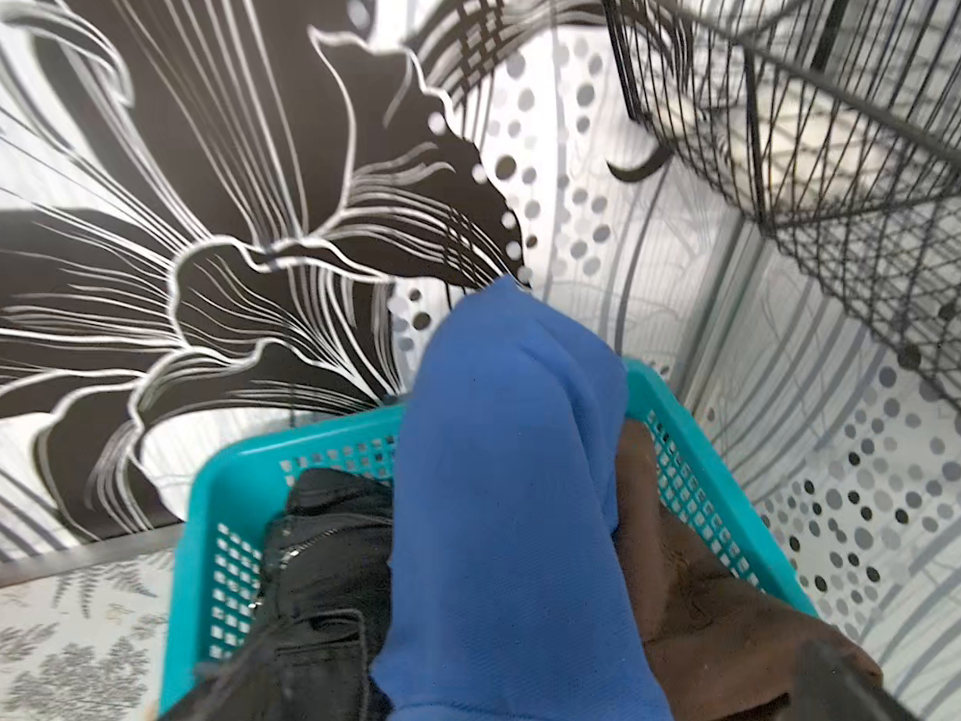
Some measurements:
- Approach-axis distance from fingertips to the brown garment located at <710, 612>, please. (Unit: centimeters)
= 14.2
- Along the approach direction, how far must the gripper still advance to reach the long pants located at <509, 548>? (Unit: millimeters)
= 93
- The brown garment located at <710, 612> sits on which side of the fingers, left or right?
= right
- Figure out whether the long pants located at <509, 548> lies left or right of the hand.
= left
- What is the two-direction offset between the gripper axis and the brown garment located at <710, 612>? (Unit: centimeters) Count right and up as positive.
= 9.5, -15.5
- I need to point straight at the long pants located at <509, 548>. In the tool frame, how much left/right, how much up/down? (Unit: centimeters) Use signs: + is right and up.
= -1.1, -6.4
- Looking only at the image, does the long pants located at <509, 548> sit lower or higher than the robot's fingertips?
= higher
